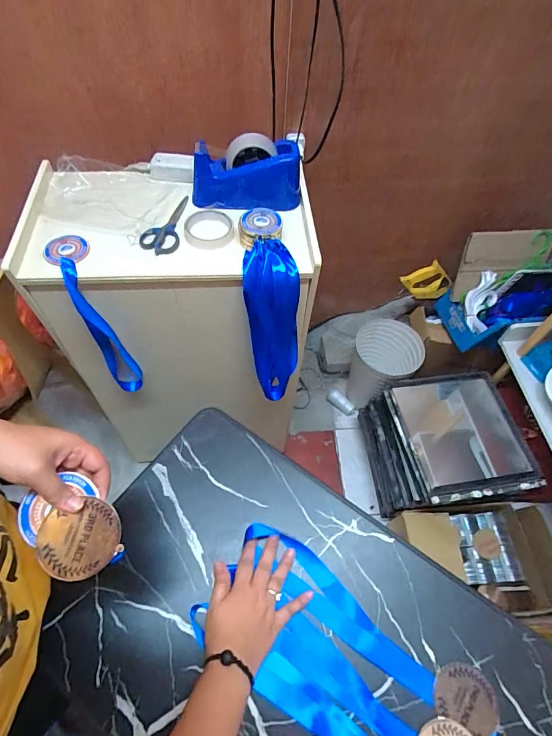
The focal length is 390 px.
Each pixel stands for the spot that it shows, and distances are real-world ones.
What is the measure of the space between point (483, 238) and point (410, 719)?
3.713 ft

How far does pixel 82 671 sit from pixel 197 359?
1.914ft

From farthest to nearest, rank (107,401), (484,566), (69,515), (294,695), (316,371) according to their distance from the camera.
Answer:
(316,371)
(484,566)
(107,401)
(294,695)
(69,515)

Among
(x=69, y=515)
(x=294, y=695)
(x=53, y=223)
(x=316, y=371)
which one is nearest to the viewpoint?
(x=69, y=515)

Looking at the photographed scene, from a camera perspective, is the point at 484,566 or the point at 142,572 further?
the point at 484,566

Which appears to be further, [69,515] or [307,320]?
[307,320]

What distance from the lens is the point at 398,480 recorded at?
1.13m

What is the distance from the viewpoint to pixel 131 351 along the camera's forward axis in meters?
0.88

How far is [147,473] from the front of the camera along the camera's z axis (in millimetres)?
618

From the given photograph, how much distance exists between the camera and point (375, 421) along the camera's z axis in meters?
1.24

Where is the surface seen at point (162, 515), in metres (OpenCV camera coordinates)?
(-0.170, 0.220, 0.589)

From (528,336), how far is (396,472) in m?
0.53

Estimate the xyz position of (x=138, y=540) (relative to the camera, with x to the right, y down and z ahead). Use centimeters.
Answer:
(-20.0, 25.0, 57.0)

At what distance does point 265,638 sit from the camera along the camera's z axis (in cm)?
47.5

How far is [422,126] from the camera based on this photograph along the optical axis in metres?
1.01

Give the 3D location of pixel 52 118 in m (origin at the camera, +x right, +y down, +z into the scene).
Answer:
(-0.574, -0.640, 1.012)

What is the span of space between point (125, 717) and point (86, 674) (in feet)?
0.23

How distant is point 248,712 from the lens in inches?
18.37

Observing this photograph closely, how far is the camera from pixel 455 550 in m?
1.04

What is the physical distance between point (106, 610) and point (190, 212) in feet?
2.25

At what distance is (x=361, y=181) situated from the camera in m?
1.11

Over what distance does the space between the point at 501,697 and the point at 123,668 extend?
0.47 metres

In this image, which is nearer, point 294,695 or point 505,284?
point 294,695
